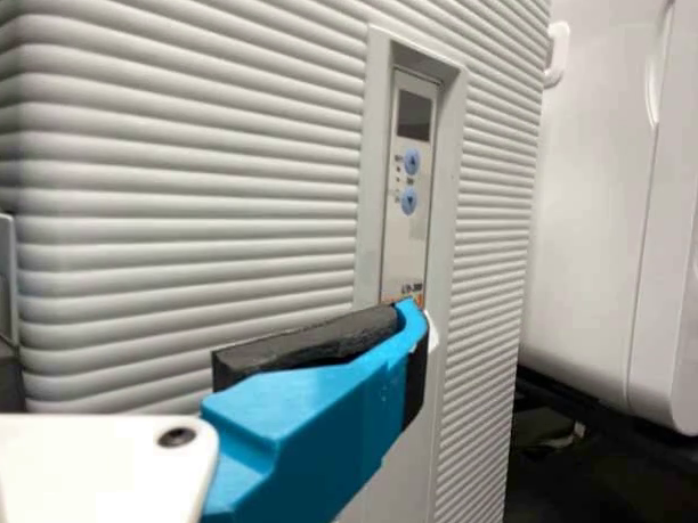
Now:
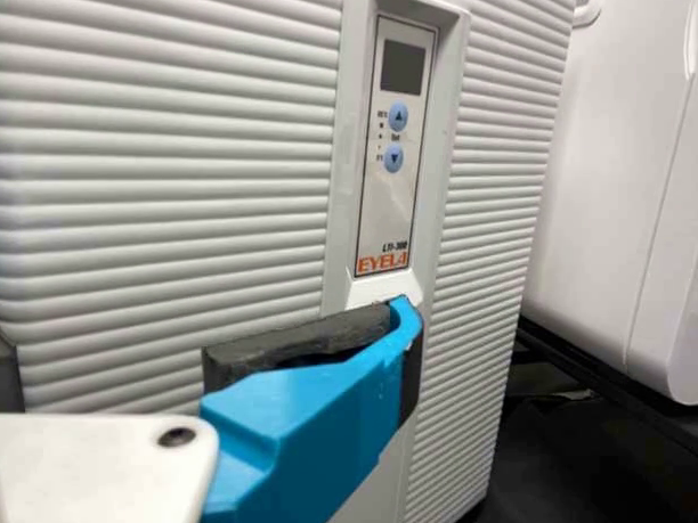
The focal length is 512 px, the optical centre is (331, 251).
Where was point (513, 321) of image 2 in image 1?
[513, 365]
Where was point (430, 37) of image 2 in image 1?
[435, 89]
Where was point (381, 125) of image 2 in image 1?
[398, 169]
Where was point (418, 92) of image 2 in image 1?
[427, 139]
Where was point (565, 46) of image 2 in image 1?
[539, 102]
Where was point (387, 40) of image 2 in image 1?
[401, 90]
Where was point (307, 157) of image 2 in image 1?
[336, 198]
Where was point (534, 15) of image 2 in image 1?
[515, 72]
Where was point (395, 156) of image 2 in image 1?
[410, 199]
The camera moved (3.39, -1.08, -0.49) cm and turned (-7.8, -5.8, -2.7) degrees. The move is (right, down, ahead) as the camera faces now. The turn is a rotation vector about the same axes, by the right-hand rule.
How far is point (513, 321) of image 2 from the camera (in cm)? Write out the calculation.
Same point in image 1: (513, 365)
Lens distortion: small
Without the rotation = (513, 365) rotated by (7.8, 5.8, 2.7) degrees = (565, 306)
Parallax in x = 565 - 513 = 52 px
Pixels from centre = 565 - 331 = 234 px
Depth = (focal length × move right - pixels from centre × move ahead) / parallax = (512 × 3.39 - 234 × (-0.49)) / 52 = (1735.68 - (-114.66)) / 52 = 1850.34 / 52 = 35.6 cm
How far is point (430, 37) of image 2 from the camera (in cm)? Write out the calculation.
Same point in image 1: (435, 89)
Lens distortion: small
Without the rotation = (435, 89) rotated by (7.8, 5.8, 2.7) degrees = (508, 9)
Parallax in x = 508 - 430 = 78 px
Pixels from centre = 508 - 331 = 177 px
Depth = (focal length × move right - pixels from centre × move ahead) / parallax = (512 × 3.39 - 177 × (-0.49)) / 78 = (1735.68 - (-86.73)) / 78 = 1822.41 / 78 = 23.4 cm
